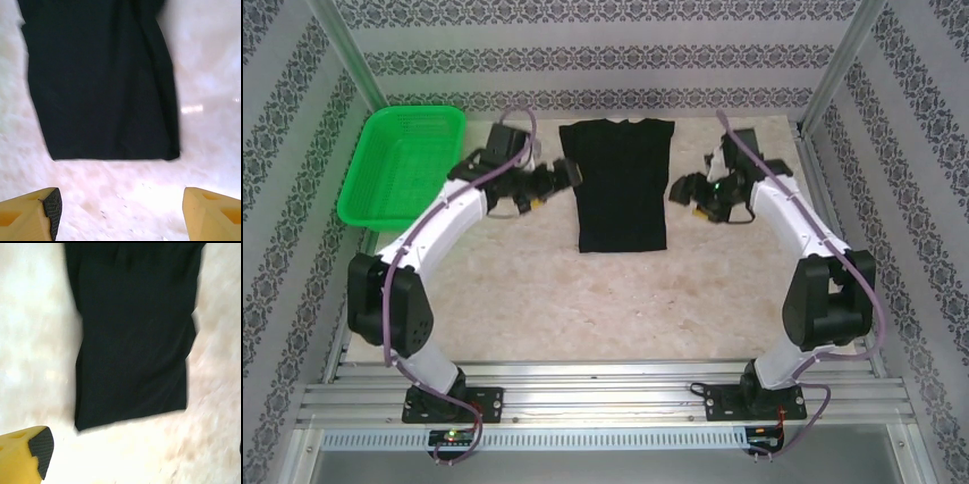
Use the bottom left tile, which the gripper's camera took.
how much distance between gripper fingers and the t-shirt @ (133, 333)
Give it in cm. No need to be exact. Answer in a sentence.

Distance from the claw tips to the t-shirt @ (133, 333) is estimated at 22 cm.

